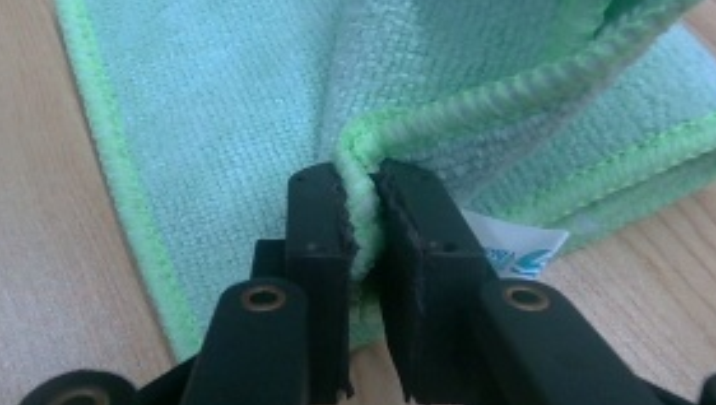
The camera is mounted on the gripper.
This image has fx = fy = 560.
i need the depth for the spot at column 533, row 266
98 millimeters.

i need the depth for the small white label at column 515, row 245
96 millimeters.

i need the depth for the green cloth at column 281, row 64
141 millimeters.

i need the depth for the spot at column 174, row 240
122 millimeters.

